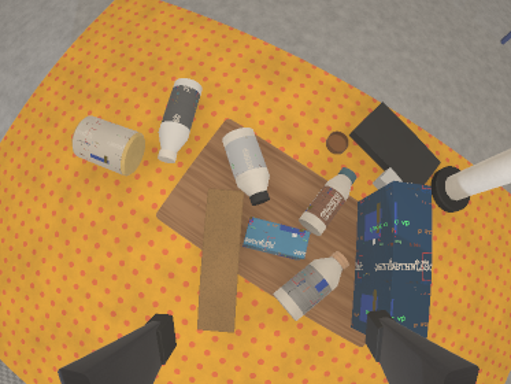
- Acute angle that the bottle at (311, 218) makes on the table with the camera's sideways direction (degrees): 51
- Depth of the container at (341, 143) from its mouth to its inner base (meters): 0.012
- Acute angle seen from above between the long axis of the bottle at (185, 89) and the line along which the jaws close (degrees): 79
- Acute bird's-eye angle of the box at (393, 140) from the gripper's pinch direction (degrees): 47
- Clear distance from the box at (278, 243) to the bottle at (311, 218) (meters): 0.014
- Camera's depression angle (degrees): 76
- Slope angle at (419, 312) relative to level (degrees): 0
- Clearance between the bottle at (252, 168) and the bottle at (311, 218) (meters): 0.055
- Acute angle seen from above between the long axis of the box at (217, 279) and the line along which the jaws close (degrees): 85
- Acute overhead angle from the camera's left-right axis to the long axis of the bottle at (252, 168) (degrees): 71
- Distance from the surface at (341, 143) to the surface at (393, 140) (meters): 0.098
